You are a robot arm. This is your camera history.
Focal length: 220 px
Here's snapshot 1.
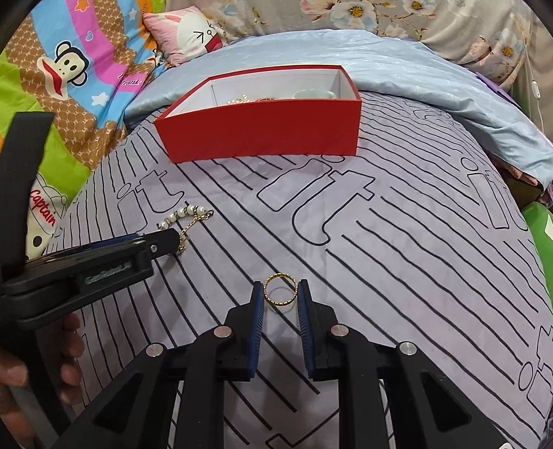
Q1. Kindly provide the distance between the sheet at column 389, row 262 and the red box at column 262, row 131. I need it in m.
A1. 0.174

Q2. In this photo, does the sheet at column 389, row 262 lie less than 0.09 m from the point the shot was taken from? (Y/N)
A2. N

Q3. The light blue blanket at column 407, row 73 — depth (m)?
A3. 0.369

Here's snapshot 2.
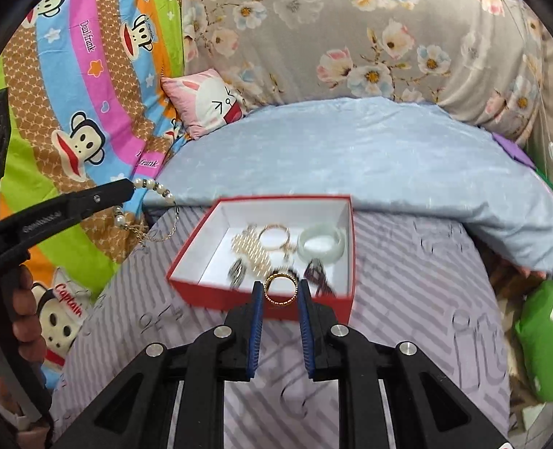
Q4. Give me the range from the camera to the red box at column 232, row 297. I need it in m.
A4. 0.245

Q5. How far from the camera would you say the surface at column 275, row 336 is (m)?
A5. 0.246

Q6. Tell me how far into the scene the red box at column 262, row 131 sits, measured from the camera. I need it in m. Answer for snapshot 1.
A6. 0.220

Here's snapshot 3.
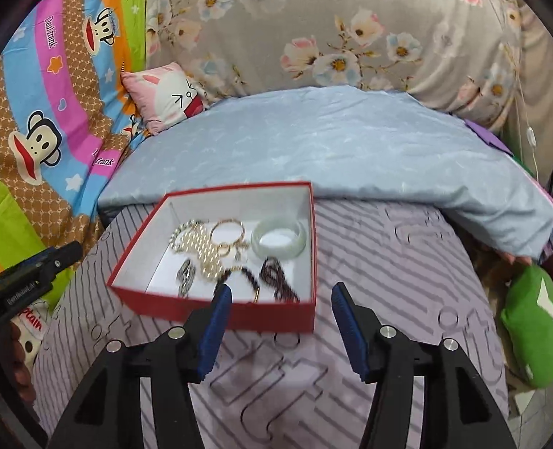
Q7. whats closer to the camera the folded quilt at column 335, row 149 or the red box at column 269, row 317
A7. red box

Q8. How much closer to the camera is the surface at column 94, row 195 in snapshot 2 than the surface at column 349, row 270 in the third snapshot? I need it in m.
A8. 0.135

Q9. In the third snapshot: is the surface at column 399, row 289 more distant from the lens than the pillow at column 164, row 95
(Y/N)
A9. N

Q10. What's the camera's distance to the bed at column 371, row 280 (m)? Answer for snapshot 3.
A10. 0.237

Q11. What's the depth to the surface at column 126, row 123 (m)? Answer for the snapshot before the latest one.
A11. 0.592

